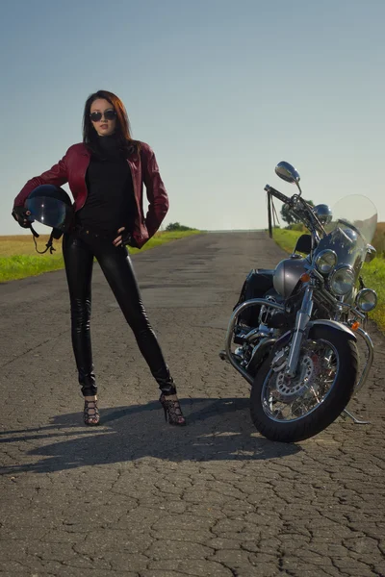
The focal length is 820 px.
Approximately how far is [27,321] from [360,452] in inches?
270

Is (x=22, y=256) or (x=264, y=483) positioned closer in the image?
(x=264, y=483)

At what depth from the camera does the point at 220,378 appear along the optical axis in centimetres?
689

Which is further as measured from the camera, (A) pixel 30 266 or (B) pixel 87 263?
(A) pixel 30 266

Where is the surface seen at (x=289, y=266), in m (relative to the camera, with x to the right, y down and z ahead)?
(0.62, -0.14, 5.25)

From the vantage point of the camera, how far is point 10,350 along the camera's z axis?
8359mm

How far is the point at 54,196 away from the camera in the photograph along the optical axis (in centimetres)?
507

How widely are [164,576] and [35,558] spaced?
1.76 feet

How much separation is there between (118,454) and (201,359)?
10.7 ft

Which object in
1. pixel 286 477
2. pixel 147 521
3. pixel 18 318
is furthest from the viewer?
pixel 18 318

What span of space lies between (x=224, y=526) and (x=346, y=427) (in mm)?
1906

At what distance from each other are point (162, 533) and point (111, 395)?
9.47 feet

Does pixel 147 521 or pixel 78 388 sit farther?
pixel 78 388

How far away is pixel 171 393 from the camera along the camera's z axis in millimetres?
5328

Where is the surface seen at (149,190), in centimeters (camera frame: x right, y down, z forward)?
(-27, -63, 528)

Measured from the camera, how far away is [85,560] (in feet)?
10.3

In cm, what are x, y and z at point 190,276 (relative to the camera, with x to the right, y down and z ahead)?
(-6, -28, 1914)

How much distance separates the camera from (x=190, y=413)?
18.4 ft

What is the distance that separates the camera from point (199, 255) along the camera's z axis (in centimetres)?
3064

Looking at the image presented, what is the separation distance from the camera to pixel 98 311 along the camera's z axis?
11.8 m

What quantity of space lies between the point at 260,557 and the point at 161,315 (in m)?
8.19

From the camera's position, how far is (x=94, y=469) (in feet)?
14.3

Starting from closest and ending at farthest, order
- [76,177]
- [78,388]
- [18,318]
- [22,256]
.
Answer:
[76,177] < [78,388] < [18,318] < [22,256]
